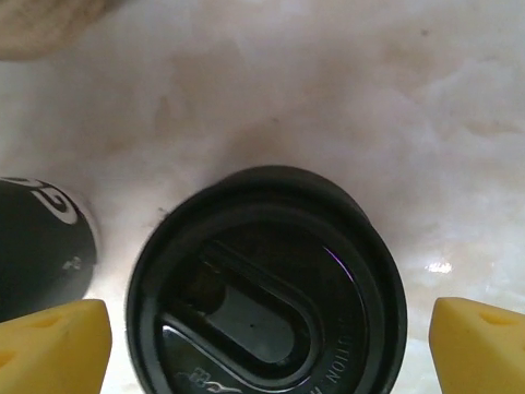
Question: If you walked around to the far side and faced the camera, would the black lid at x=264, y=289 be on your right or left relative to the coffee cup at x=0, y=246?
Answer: left

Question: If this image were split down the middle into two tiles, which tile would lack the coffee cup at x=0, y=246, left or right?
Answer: right

